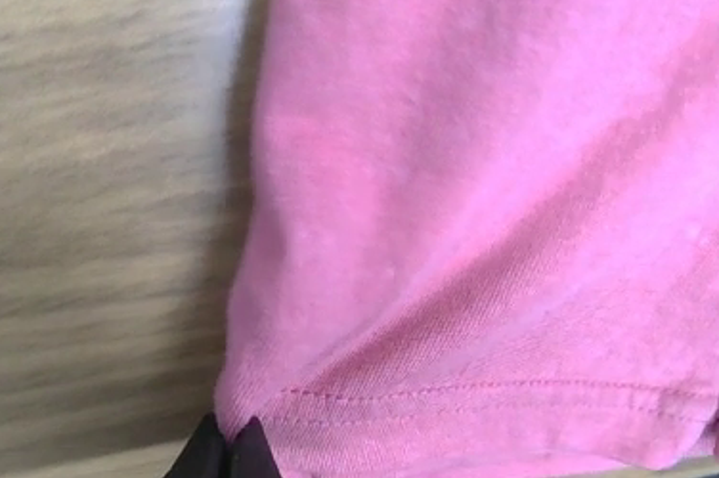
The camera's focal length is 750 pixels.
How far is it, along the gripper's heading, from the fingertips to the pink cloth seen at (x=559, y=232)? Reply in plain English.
2.7 centimetres or so.
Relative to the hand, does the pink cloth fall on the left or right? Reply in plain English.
Easy: right.
